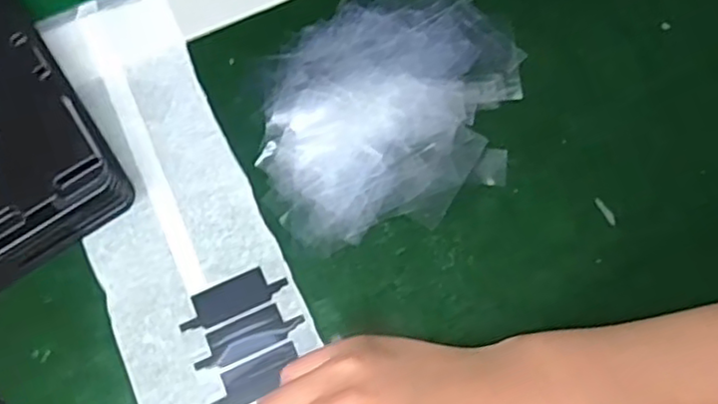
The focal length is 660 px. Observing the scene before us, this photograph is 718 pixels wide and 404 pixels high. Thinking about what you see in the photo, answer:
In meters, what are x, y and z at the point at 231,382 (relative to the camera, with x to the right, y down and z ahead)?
(-0.062, 0.088, 0.323)

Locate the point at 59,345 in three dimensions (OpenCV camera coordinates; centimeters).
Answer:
(-14.8, 7.1, 32.7)

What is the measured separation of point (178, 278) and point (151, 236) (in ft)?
0.090

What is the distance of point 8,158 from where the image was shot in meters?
0.317

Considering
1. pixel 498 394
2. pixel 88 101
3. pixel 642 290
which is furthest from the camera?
pixel 88 101

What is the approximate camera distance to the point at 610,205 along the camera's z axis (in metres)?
0.350

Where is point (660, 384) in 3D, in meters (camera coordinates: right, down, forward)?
(0.123, 0.074, 0.269)

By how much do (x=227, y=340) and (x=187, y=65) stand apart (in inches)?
6.22

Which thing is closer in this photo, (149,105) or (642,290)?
(642,290)

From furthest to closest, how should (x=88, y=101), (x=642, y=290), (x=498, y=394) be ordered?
1. (x=88, y=101)
2. (x=642, y=290)
3. (x=498, y=394)

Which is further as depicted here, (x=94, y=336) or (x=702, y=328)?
(x=94, y=336)

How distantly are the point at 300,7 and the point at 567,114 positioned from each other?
16.4 cm

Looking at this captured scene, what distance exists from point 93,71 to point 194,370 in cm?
17.9

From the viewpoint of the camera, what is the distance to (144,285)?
1.108 ft

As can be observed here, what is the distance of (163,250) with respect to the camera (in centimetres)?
34.3

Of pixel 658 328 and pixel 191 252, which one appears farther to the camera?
pixel 191 252

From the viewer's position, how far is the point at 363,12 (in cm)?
38.7

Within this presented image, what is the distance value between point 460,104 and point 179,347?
0.642 feet

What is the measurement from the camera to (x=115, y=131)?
0.367 meters

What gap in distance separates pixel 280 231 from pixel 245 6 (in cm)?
13.8

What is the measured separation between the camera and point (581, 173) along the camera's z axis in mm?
354

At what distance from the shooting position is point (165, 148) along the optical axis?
0.362 meters

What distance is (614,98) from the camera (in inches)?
14.60
